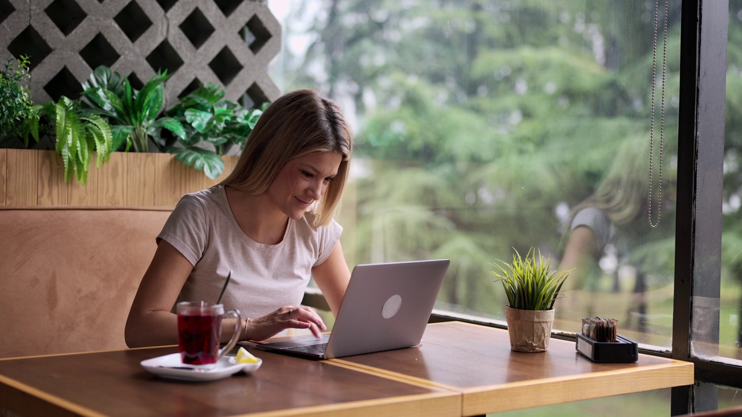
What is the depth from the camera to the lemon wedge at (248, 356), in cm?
123.0
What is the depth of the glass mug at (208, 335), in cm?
118.8
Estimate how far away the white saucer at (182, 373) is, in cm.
117.2
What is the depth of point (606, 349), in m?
1.464
